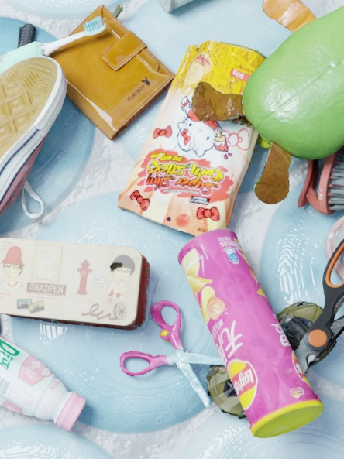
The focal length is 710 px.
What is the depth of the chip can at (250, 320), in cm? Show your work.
Opposite edges: (194, 237), (292, 431)
Real span across the view ≈ 22.1 cm
Span in the image = √((292 - 194)² + (431 - 237)²) = 217 px
Depth = focal length × real span / span in the image = 710 × 22.1 / 217 = 72.3 cm
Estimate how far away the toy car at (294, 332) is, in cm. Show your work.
Opposite edges: (305, 301), (222, 411)
Real span across the view ≈ 14.9 cm
Span in the image = √((305 - 222)² + (411 - 301)²) = 138 px
Depth = focal length × real span / span in the image = 710 × 14.9 / 138 = 76.7 cm
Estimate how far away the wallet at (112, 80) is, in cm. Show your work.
Opposite edges: (72, 30), (148, 106)
Real span across the view ≈ 12.6 cm
Span in the image = √((148 - 72)² + (106 - 30)²) = 107 px
Depth = focal length × real span / span in the image = 710 × 12.6 / 107 = 83.6 cm
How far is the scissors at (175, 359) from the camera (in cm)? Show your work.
Opposite edges: (119, 362), (210, 399)
Real span across the view ≈ 10.7 cm
Span in the image = √((210 - 119)² + (399 - 362)²) = 98 px
Depth = focal length × real span / span in the image = 710 × 10.7 / 98 = 77.5 cm
